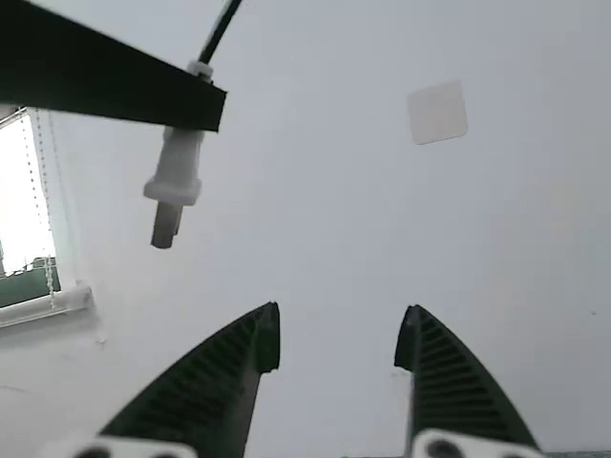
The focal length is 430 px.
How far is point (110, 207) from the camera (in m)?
0.637
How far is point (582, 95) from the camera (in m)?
0.381
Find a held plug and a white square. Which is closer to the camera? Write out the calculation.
Held plug: at (174, 186), depth ≈ 11.3 cm
White square: at (438, 112), depth ≈ 43.1 cm
Compare the depths: 11.3 < 43.1
Closer: held plug
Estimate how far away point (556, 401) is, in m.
0.411
